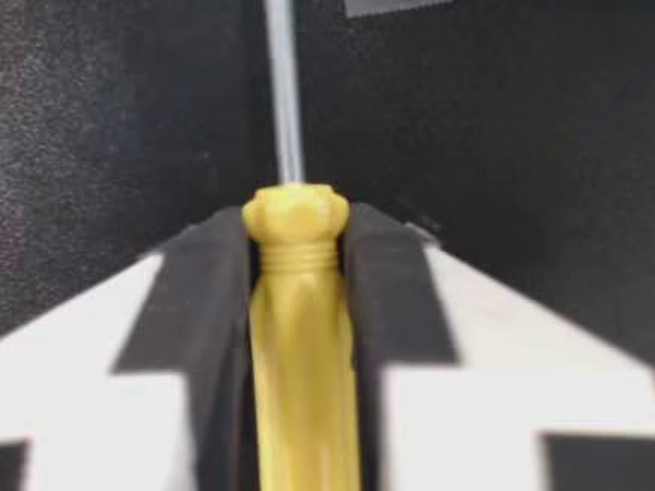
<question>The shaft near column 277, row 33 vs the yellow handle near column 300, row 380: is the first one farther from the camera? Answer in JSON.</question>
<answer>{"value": true}</answer>
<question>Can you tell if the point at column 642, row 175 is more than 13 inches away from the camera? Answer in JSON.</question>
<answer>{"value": false}</answer>
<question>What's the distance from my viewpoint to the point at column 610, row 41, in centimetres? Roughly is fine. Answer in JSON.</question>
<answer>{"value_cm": 17}</answer>
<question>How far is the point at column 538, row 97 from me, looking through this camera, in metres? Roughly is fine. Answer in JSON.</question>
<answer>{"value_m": 0.17}</answer>
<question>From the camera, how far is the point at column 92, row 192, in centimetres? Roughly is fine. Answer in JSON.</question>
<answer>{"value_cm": 16}</answer>
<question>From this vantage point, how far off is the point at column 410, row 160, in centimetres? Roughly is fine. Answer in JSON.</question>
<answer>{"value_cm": 17}</answer>
